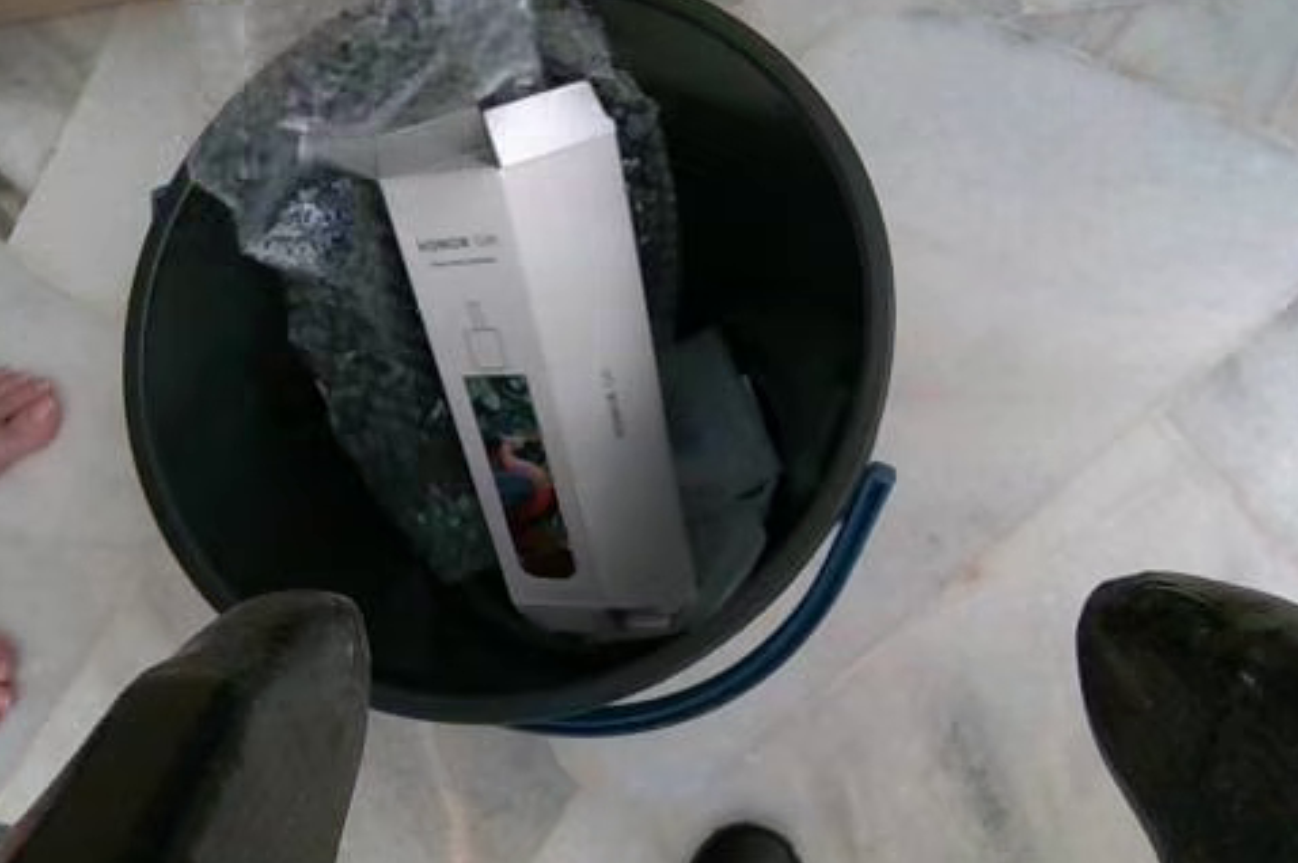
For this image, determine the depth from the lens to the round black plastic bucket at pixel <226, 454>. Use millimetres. 454 millimetres
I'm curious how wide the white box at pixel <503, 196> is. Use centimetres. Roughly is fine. 10 centimetres
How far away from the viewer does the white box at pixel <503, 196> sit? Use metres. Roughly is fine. 0.46 metres
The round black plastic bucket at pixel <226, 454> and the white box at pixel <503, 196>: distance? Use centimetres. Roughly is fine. 16 centimetres
